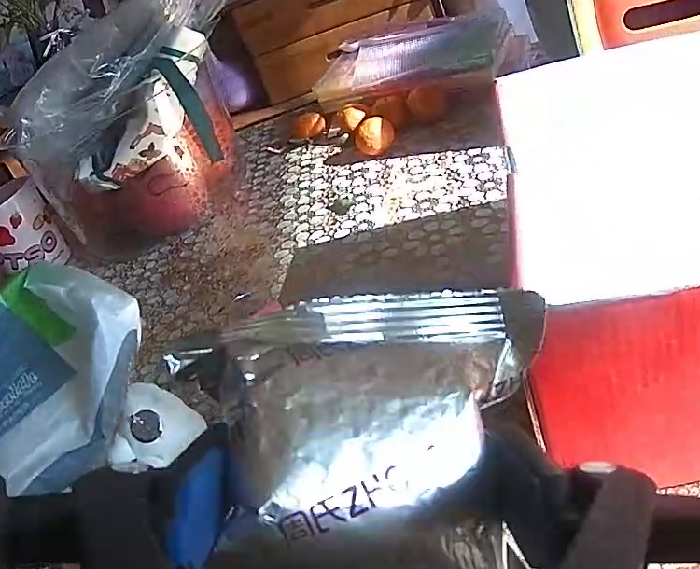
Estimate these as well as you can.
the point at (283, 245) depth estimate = 532 millimetres
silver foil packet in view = yep
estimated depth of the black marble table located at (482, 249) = not in the image
